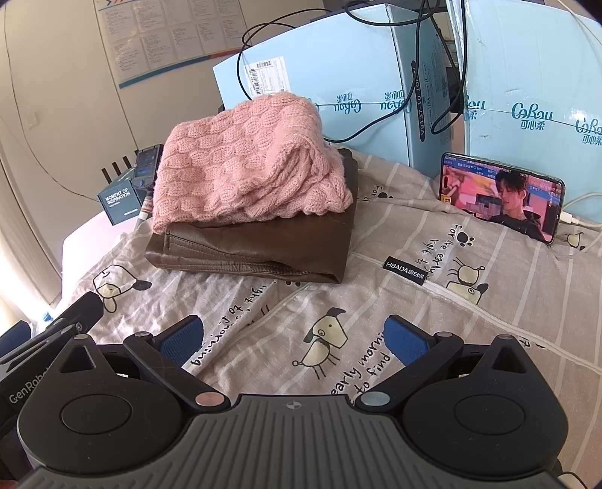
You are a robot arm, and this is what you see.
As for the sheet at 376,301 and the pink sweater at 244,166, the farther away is the pink sweater.
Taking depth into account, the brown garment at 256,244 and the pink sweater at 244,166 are 9.2 cm apart.
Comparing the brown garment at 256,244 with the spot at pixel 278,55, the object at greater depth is the spot at pixel 278,55.
